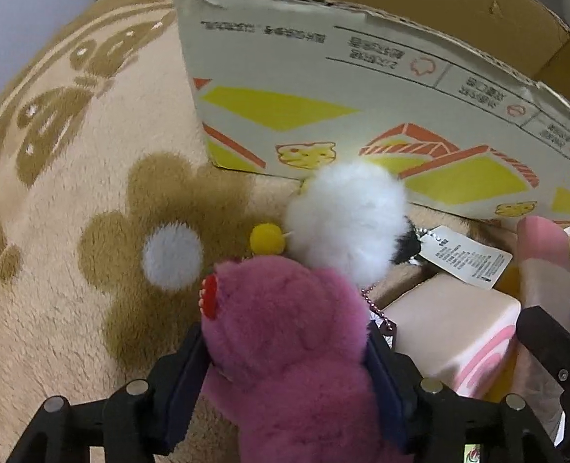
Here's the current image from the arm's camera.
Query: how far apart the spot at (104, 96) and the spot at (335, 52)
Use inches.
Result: Approx. 7.2 inches.
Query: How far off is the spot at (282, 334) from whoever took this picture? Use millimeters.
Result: Approx. 89 millimeters.
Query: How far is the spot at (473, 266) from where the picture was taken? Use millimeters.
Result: Approx. 131 millimeters.
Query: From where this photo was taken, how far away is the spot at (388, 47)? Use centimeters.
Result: Approx. 7.1 centimeters.
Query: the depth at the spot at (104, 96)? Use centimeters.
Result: Approx. 17.6 centimeters.
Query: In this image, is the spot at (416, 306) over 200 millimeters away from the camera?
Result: No.
